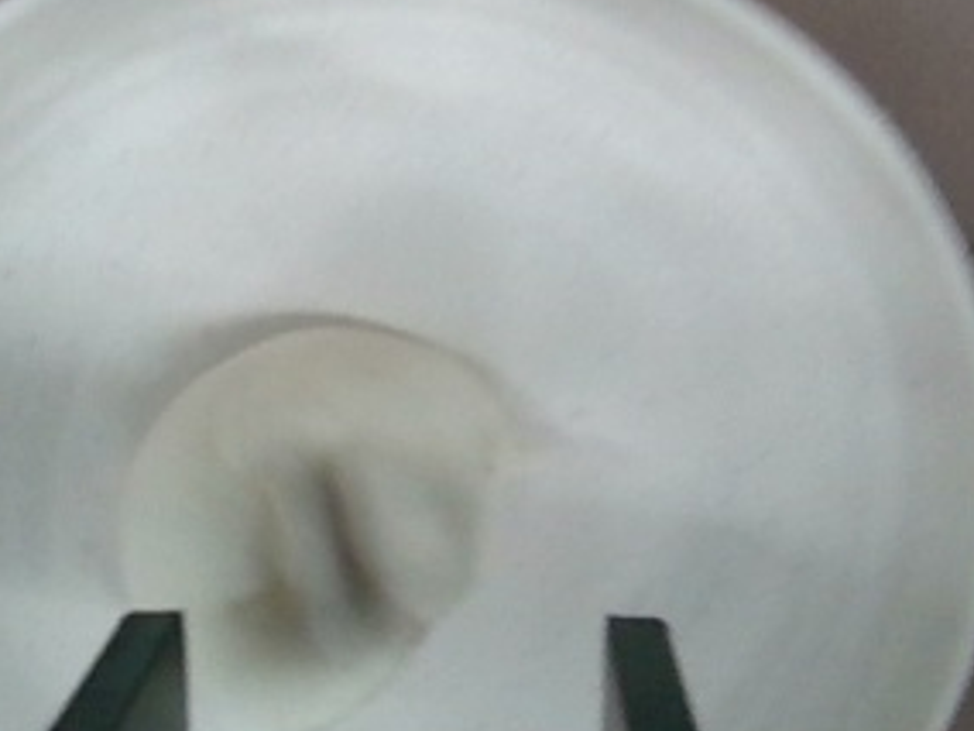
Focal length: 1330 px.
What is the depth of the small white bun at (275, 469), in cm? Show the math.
Real size ~ 5.7 cm
Opposite edges: (189, 383), (434, 628)
Size in the image = sqrt((434 - 189)**2 + (628 - 383)**2) = 346 px
Distance from the camera = focal length * real size / size in the image = 1330 * 5.7 / 346 = 21.9 cm
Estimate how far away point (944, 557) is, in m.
0.212
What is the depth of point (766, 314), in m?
0.210
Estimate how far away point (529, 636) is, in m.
0.221
